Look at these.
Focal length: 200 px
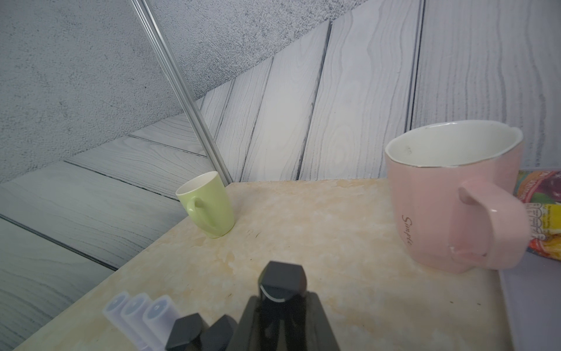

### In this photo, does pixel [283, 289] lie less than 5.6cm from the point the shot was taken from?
no

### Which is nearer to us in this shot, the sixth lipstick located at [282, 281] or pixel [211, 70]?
the sixth lipstick located at [282, 281]

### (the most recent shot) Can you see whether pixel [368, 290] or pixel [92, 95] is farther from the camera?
pixel [92, 95]

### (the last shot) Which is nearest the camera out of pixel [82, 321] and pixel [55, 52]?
pixel [82, 321]

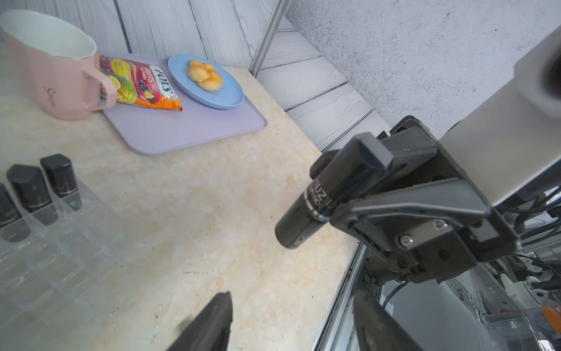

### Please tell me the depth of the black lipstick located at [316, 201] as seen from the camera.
9.7cm

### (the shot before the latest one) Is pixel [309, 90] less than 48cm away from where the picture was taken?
yes

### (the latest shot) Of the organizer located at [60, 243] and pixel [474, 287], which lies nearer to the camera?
the organizer located at [60, 243]

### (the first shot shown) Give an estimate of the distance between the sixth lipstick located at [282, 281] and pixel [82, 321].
40.5cm

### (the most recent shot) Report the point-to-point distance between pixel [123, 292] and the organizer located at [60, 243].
8.9cm

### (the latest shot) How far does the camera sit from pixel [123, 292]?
23.6cm

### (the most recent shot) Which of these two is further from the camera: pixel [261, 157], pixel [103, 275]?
pixel [261, 157]

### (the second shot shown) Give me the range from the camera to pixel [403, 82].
61.1cm

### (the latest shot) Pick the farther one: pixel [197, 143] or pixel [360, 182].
pixel [197, 143]

